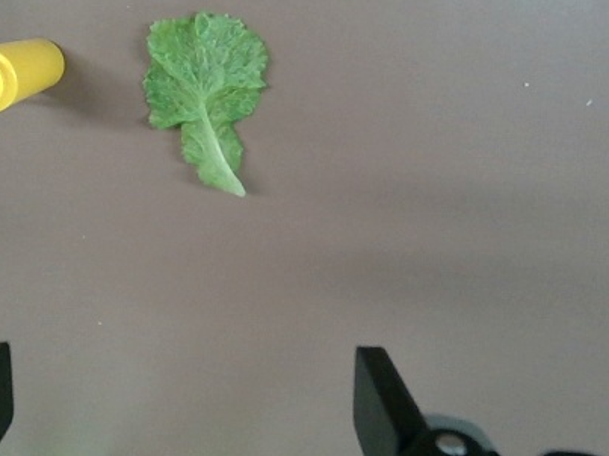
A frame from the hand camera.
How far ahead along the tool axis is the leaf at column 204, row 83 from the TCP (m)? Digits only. 0.383
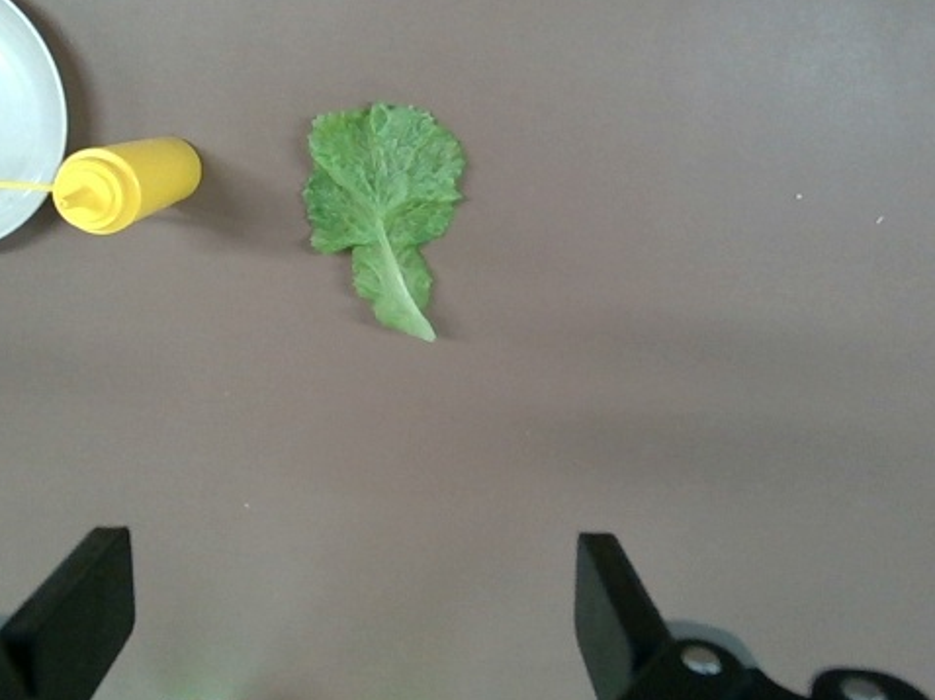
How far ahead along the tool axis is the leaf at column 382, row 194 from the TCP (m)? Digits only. 0.384
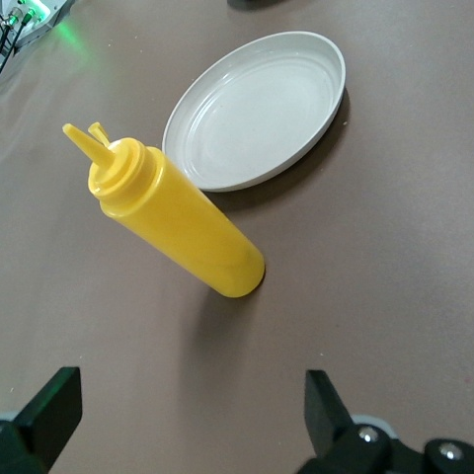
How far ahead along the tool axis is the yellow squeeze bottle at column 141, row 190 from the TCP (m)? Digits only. 0.050
